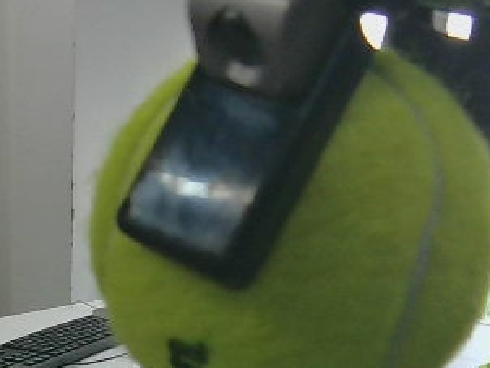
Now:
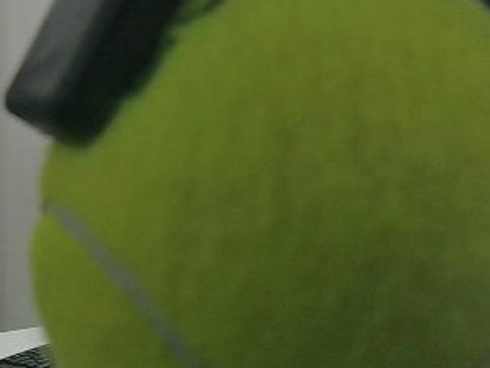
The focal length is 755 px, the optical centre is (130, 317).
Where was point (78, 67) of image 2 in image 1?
moved
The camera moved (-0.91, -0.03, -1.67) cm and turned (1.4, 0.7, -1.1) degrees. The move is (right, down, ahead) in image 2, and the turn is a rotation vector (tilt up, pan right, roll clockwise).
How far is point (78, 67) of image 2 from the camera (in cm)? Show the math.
In image 1: it moved, so can't triangulate
Depth ≈ 16.7 cm
